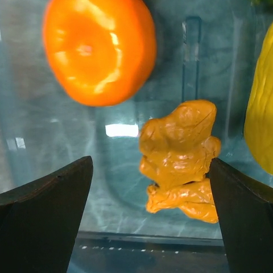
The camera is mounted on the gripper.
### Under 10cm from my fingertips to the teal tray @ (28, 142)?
No

